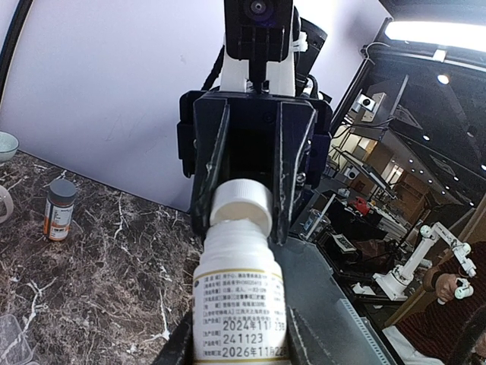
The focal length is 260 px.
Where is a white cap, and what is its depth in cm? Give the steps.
Pixel: (240, 198)
Edge pixels: (214, 199), (271, 210)
Size in the image = √((271 − 214)² + (210 − 199)²) = 58 px
Real size ≈ 2.3 cm
Distance from the camera = focal length × real size / size in the image = 260 × 2.3 / 58 = 10.3 cm
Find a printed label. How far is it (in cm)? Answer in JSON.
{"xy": [238, 304], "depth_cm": 7.3}
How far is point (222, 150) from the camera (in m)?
0.123
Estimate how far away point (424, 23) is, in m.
0.446
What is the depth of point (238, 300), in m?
0.074
